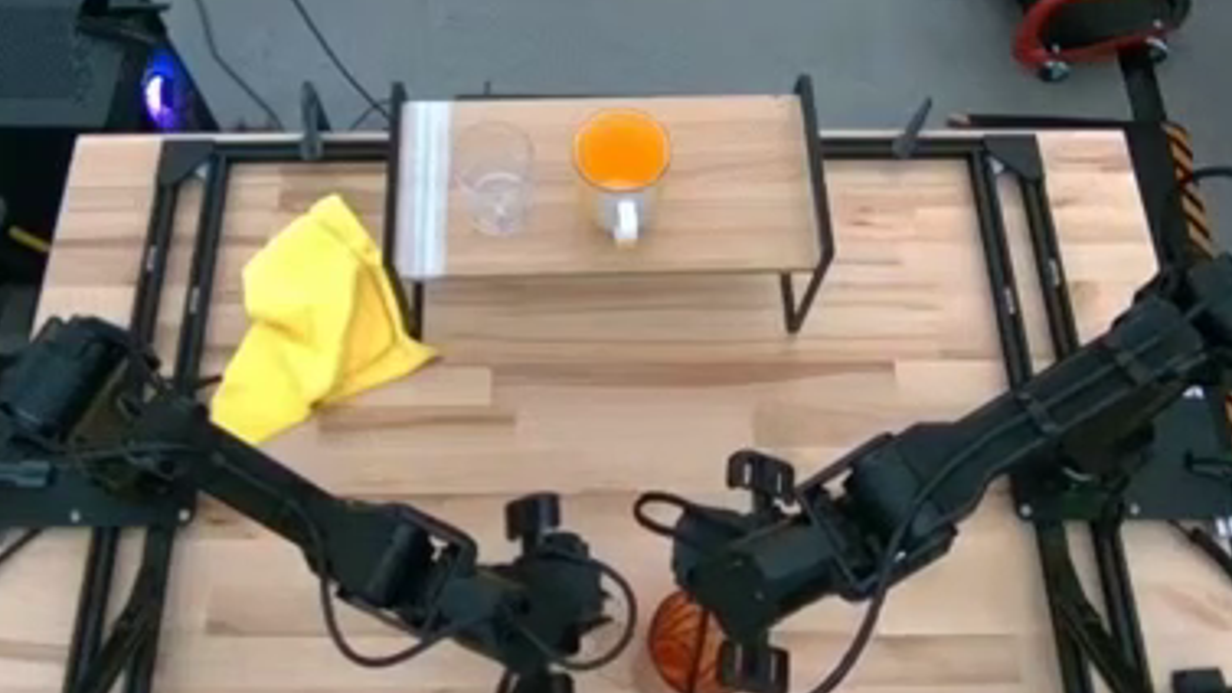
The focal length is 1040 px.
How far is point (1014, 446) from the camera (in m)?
0.64
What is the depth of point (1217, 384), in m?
0.65
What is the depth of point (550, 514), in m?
0.88
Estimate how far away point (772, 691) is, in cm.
74.1
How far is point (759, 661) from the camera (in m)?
0.74
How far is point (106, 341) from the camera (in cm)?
69.6
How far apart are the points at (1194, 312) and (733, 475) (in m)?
0.34
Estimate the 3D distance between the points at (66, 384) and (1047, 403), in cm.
61.7
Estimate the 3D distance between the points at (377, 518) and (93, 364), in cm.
21.6
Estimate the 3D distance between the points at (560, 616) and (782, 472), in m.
0.21
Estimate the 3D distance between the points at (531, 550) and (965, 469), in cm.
38.7
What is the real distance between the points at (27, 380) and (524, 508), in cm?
40.0
